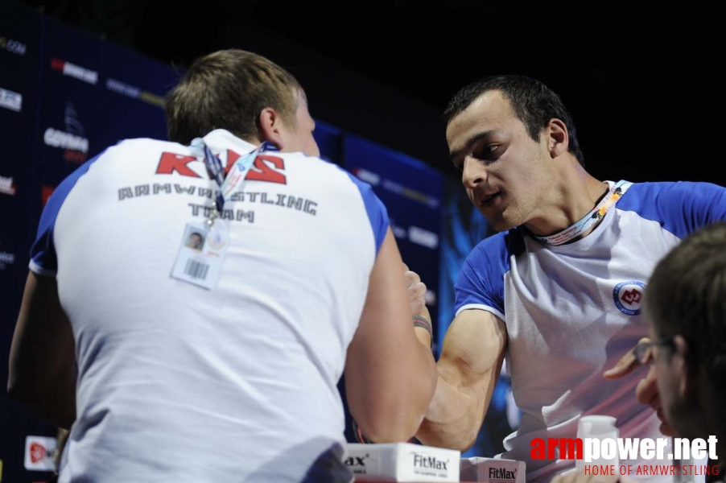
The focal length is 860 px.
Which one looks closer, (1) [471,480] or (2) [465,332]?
(1) [471,480]

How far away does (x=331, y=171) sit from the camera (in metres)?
1.31

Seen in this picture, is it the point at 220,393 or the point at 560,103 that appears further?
the point at 560,103

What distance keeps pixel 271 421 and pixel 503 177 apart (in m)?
1.29

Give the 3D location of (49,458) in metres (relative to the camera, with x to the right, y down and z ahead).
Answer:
(-1.21, 0.84, 3.30)

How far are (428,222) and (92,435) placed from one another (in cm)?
416

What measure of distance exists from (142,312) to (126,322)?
25mm

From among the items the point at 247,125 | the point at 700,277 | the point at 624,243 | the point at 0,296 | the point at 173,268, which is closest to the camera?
the point at 700,277

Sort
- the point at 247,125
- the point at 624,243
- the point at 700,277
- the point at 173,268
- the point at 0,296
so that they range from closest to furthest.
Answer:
the point at 700,277 < the point at 173,268 < the point at 247,125 < the point at 624,243 < the point at 0,296

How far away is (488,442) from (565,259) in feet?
10.1

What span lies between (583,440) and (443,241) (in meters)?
3.97

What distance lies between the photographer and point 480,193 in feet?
7.43

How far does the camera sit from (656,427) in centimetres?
210

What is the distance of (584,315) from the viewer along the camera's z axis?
7.02ft

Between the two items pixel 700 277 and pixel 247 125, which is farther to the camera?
pixel 247 125

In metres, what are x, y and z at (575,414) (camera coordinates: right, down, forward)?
(0.53, 0.43, 2.14)

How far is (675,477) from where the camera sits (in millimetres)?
1537

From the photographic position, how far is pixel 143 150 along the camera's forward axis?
4.18 feet

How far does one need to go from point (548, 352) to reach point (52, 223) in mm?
1330

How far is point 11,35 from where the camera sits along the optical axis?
3.42 metres

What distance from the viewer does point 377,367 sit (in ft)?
4.19

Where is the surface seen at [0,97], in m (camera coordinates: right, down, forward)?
(-1.41, -0.56, 3.33)

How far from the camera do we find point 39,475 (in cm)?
326
